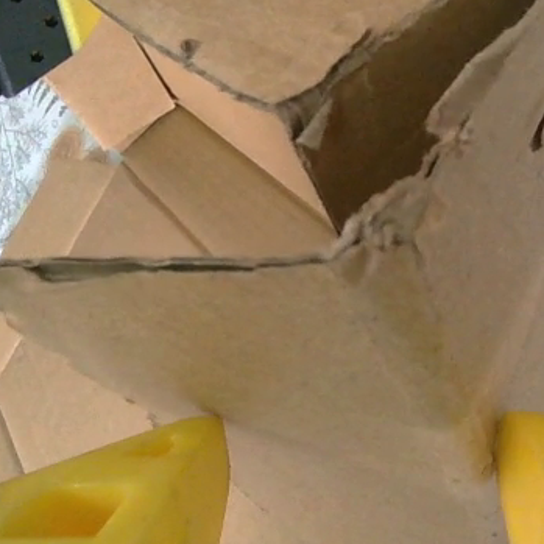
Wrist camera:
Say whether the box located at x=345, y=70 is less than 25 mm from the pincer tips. No
